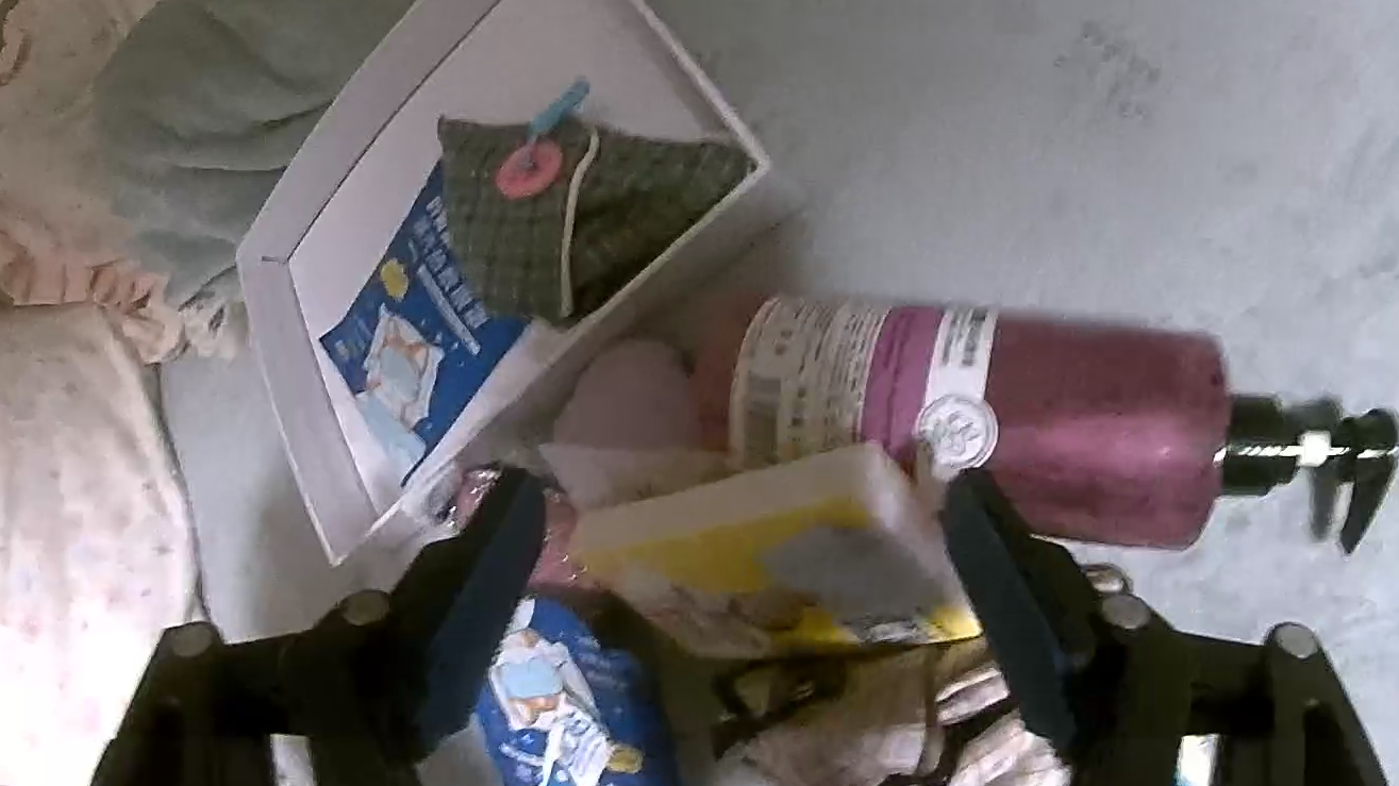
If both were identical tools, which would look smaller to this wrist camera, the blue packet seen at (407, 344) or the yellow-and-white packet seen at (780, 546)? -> the blue packet
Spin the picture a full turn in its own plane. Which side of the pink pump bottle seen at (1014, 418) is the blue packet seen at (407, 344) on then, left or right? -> left
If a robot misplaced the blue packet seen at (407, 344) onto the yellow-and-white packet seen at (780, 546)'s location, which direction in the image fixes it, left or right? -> left
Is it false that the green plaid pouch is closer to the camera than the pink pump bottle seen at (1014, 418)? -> yes
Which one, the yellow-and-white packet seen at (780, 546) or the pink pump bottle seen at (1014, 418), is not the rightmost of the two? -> the yellow-and-white packet
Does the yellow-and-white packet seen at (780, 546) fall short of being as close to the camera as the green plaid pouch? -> no
